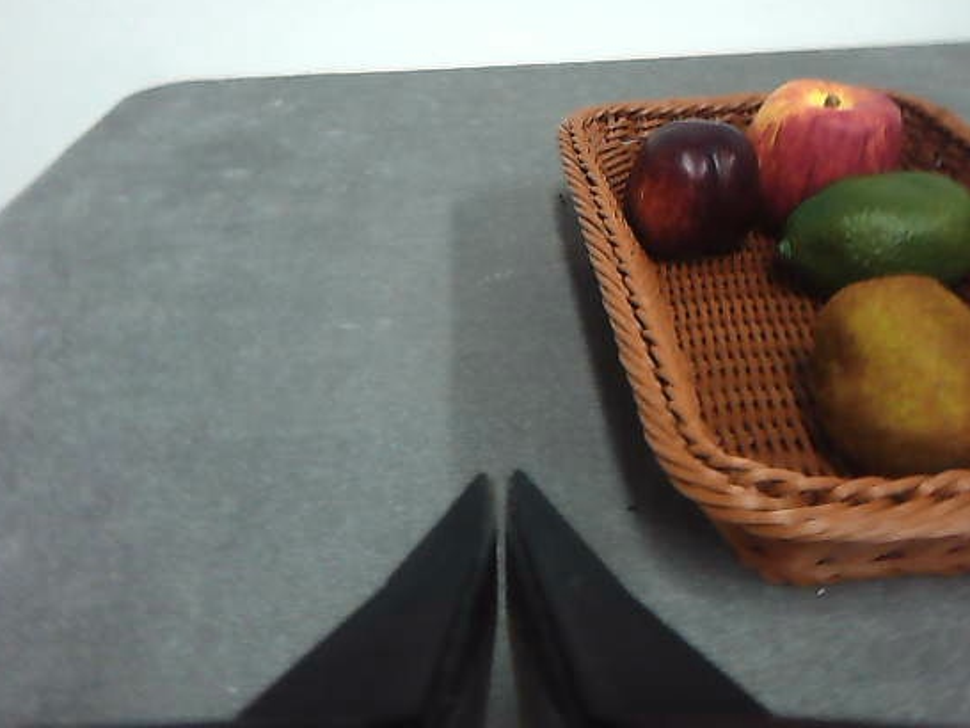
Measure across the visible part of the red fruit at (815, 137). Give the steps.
Real size ~ 6.6 cm
Edge pixels: (757, 163), (893, 103)
Apparent size = sqrt((893 - 757)**2 + (163 - 103)**2) = 149 px
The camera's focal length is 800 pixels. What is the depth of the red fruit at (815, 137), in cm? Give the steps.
Distance = focal length * real size / apparent size = 800 * 6.6 / 149 = 35.4 cm
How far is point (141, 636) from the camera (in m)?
0.24
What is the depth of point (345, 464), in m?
0.29
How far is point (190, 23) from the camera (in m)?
0.67
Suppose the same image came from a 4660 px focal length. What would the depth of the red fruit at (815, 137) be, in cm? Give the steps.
Distance = focal length * real size / apparent size = 4660 * 6.6 / 149 = 206.4 cm
